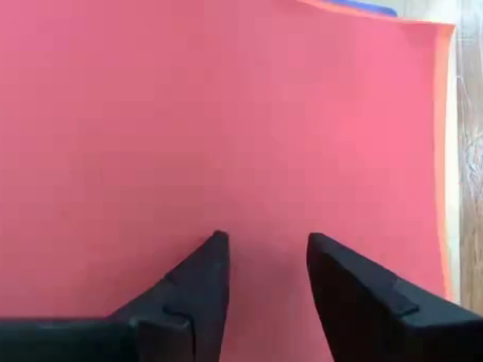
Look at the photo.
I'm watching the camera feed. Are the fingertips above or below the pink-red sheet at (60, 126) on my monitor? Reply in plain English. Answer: In the picture, the fingertips are below the pink-red sheet at (60, 126).
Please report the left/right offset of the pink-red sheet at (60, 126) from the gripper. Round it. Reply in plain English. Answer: To line the gripper up with the pink-red sheet at (60, 126), it needs to move 0.06 m left.
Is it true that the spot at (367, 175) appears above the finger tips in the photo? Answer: Yes.
